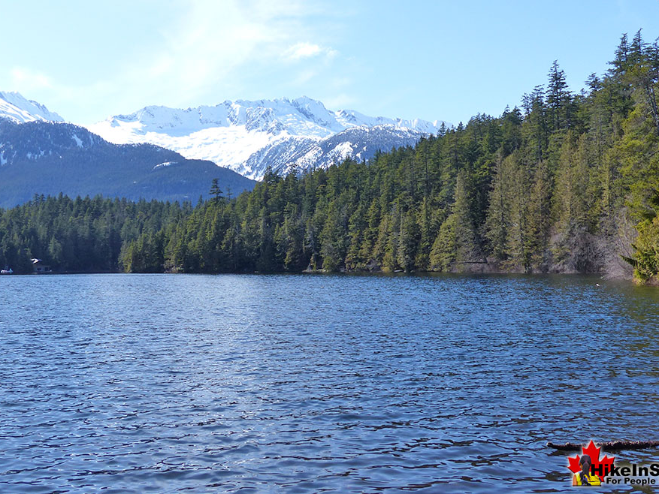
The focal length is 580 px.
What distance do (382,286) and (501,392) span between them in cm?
5820

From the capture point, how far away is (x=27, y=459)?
1474cm

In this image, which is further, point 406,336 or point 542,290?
point 542,290

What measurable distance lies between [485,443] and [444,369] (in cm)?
895

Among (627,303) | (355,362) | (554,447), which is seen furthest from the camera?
(627,303)

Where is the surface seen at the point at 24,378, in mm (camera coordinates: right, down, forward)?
(-12479, 5378, 24258)

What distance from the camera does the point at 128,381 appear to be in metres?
23.3

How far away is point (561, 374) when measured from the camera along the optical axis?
21844 millimetres

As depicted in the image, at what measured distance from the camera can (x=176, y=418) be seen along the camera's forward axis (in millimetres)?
17906

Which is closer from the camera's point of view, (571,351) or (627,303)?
(571,351)

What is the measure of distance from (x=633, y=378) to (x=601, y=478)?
10054mm

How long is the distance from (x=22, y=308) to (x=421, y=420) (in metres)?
50.0

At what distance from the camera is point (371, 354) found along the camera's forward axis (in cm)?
2736

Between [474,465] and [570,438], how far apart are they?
3.23 metres

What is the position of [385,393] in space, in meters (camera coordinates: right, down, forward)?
(1.95, 5.10, 20.07)

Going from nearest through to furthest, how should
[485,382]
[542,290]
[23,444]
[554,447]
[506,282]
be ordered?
[554,447], [23,444], [485,382], [542,290], [506,282]

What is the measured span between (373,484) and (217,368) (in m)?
14.5

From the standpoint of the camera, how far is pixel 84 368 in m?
25.9

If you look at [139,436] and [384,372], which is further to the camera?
[384,372]

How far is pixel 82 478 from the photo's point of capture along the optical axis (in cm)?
1334

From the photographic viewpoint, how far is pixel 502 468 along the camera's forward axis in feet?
42.4

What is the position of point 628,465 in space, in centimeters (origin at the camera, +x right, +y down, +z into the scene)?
(669, 490, 1260)

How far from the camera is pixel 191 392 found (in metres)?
21.2
